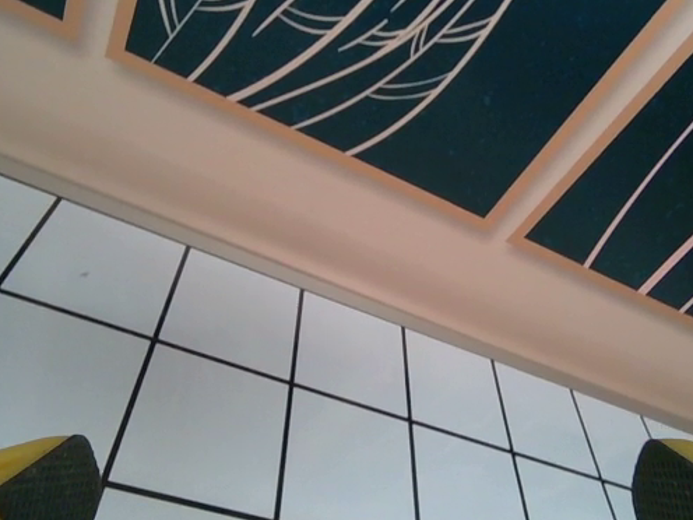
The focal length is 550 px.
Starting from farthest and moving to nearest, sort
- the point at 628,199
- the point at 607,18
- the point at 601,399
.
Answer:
1. the point at 601,399
2. the point at 628,199
3. the point at 607,18

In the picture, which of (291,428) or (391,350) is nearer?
(291,428)

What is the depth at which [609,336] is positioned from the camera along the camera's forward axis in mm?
566

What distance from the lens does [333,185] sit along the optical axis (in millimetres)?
455

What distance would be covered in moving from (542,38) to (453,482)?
12.70 inches

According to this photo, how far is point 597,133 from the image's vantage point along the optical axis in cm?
41.9

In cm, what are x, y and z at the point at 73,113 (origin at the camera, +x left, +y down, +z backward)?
(20.6, -11.0, -41.9)

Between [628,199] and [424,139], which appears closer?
[424,139]

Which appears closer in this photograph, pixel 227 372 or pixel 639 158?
pixel 227 372

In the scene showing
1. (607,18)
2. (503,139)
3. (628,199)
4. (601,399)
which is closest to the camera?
(607,18)

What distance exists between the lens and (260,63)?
1.284 feet

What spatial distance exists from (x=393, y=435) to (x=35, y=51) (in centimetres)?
37.5

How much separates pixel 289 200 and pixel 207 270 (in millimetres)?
89

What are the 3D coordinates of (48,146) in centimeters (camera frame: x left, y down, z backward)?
(23.4, -8.9, -43.6)

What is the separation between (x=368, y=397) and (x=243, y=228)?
0.587 feet

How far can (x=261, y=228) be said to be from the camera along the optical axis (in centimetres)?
48.2

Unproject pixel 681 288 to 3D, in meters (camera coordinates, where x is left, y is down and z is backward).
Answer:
(-0.322, 0.028, -0.521)

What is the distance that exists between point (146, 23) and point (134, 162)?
0.370 ft

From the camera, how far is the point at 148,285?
1.309 ft

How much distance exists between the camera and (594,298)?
53.1 centimetres

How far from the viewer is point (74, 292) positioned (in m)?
0.367

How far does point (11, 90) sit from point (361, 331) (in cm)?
32.5

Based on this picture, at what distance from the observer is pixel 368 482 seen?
37.1 centimetres
